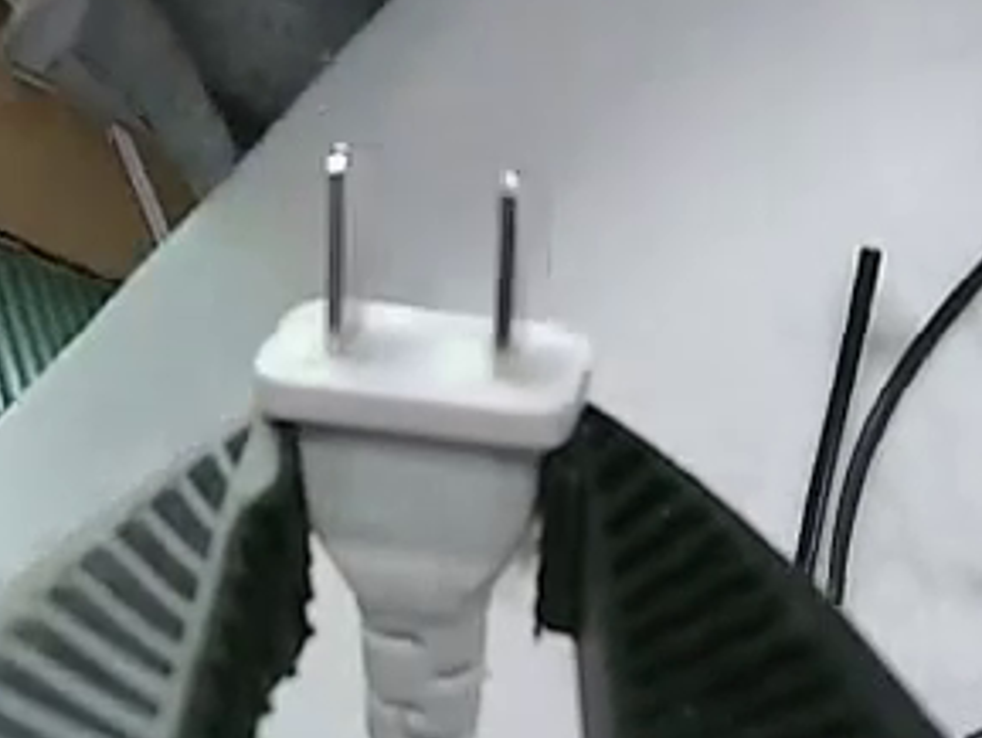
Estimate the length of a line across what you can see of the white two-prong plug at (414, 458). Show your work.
Real span ≈ 2.4 cm
Opposite edges: (260, 407), (534, 499)
Span in the image = √((534 − 260)² + (499 − 407)²) = 289 px
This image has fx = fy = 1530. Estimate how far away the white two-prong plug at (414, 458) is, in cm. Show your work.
Depth = focal length × real span ÷ span in the image = 1530 × 2.4 ÷ 289 = 12.7 cm
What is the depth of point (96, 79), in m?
0.560
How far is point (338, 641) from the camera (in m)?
0.451
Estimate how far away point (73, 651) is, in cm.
9.9
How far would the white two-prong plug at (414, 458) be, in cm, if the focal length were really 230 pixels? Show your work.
Depth = focal length × real span ÷ span in the image = 230 × 2.4 ÷ 289 = 1.9 cm
